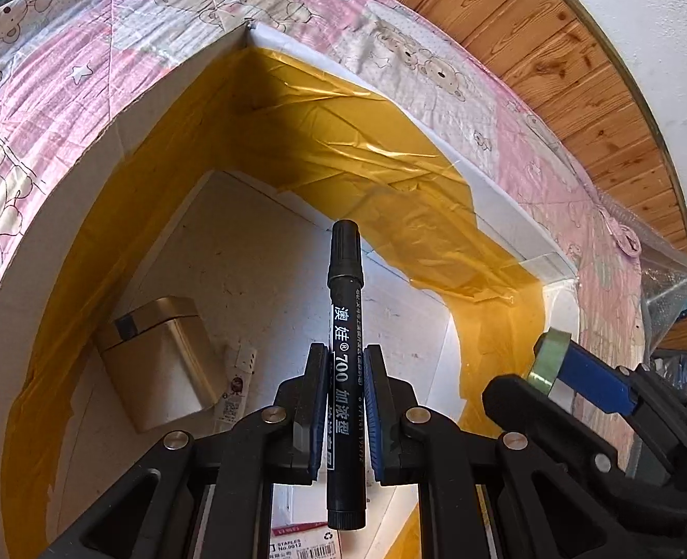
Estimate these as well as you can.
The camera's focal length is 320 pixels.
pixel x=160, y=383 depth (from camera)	115 millimeters
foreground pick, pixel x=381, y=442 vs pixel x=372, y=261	pixel x=381, y=442
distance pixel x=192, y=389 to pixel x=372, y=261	156 millimeters
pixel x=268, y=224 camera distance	205 millimeters
